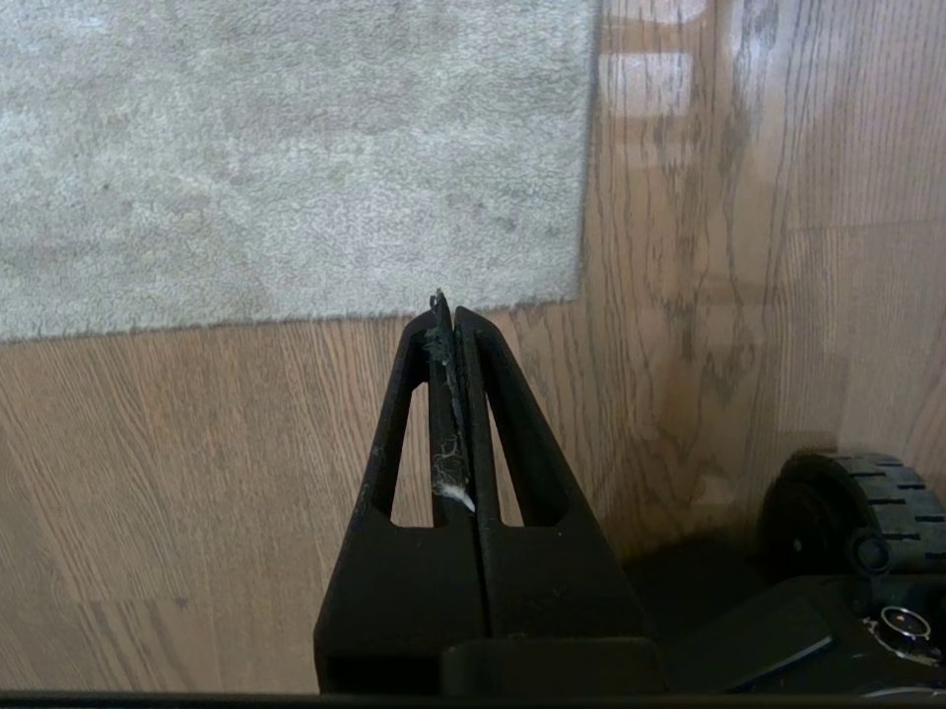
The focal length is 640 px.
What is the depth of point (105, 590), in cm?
62.1
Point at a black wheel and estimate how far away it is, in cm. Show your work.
Location: (843, 495)
Edges: (760, 515), (944, 510)
Size in the image = sqrt((944 - 760)**2 + (515 - 510)**2) = 184 px
True size ~ 13.5 cm
Depth = focal length * true size / size in the image = 640 * 13.5 / 184 = 47.0 cm
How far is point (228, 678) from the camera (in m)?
0.665
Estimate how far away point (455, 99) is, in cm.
42.3
